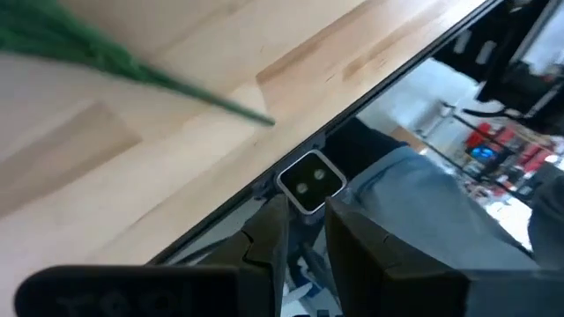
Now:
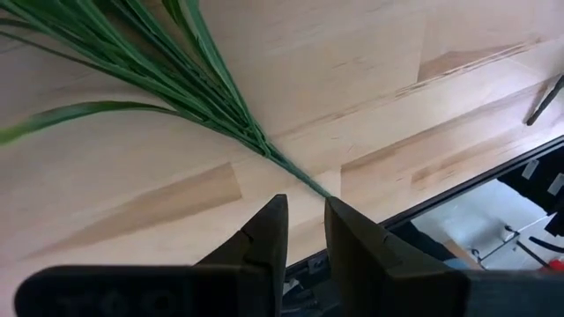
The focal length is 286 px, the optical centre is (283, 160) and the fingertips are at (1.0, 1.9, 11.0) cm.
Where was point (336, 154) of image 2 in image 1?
[245, 61]
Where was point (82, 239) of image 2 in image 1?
out of view
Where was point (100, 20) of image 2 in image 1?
out of view
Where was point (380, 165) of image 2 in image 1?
[303, 65]
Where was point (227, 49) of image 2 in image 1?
out of view
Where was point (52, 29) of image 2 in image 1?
out of view
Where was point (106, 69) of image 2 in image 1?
out of view
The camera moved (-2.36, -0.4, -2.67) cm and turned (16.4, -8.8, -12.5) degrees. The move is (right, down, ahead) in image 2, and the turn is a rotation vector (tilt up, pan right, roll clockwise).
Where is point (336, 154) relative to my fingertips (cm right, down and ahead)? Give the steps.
Same point in image 1: (245, 61)
Lens distortion: small
Corrected for the turn = (245, 61) rotated by (-16.4, 8.8, 12.5) degrees = (302, 146)
Shift in x = 302 - 336 = -34 px
Pixels from centre = 302 - 283 = 19 px
Depth = (focal length × move right - pixels from centre × move ahead) / shift = (286 × (-2.36) - 19 × (-2.67)) / (-34) = (-674.96 - (-50.73)) / (-34) = -624.23 / (-34) = 18.4 cm
Right of the camera = (x - centre x) × depth / focal length = (336 - 283) × 18.4 / 286 = 3.4 cm
Down from the camera = (y - centre y) × depth / focal length = (154 - 160) × 18.4 / 286 = -0.4 cm
From the fingertips = (right, down, depth) - fingertips = (3.4, -0.4, 18.4) - (1.0, 1.9, 11.0) = (2.4, -2.3, 7.4) cm
Would the fingertips close on that exact spot? no
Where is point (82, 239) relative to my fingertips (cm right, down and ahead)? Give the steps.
Same point in image 1: out of view, so can't triangulate
Estimated depth ≈ 14.9 cm
Right of the camera = (x - centre x) × depth / focal length = (82 - 283) × 14.9 / 286 = -10.5 cm
Down from the camera = (y - centre y) × depth / focal length = (239 - 160) × 14.9 / 286 = 4.1 cm
From the fingertips = (right, down, depth) - fingertips = (-10.5, 4.1, 14.9) - (1.0, 1.9, 11.0) = (-11.5, 2.2, 3.9) cm
Would the fingertips close on that exact spot? no
